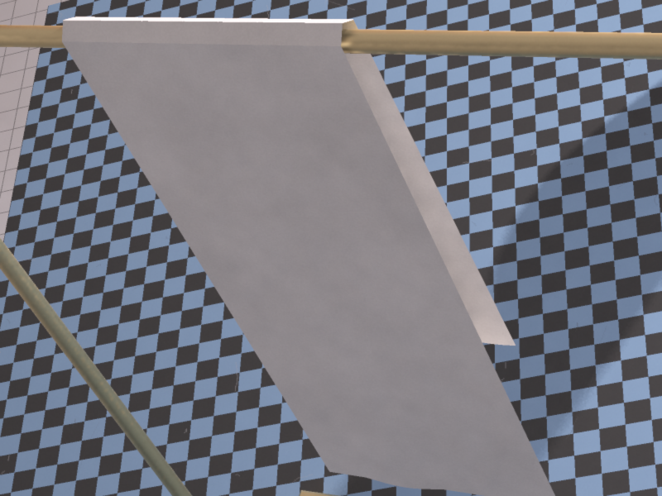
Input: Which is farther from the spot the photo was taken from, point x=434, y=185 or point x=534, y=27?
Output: Point x=534, y=27 is the more distant one.
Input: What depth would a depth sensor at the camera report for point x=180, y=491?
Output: It's 100.4 centimeters away.
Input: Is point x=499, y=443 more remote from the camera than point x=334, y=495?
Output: nope
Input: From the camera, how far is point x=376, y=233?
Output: 73.9 centimeters or so.
